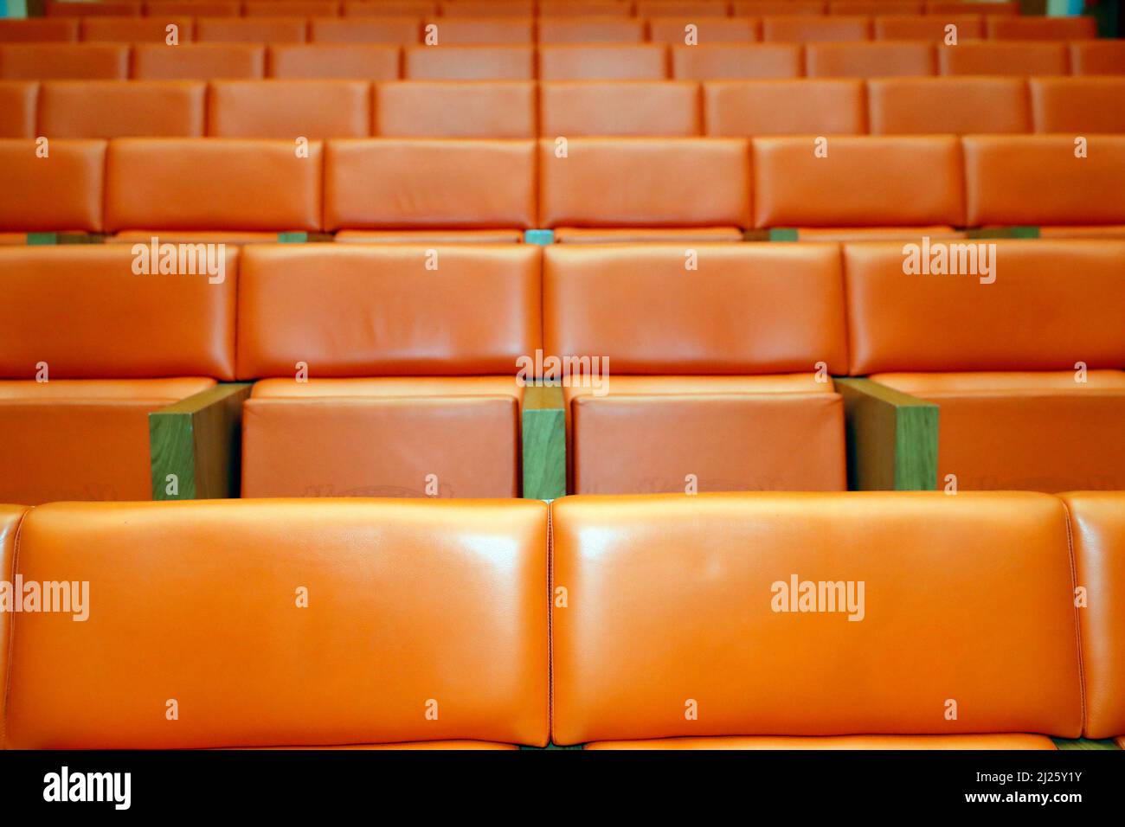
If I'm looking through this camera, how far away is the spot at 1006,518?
1201 mm.
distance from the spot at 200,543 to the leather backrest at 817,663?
660 mm.
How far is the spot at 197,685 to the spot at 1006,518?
871 mm.
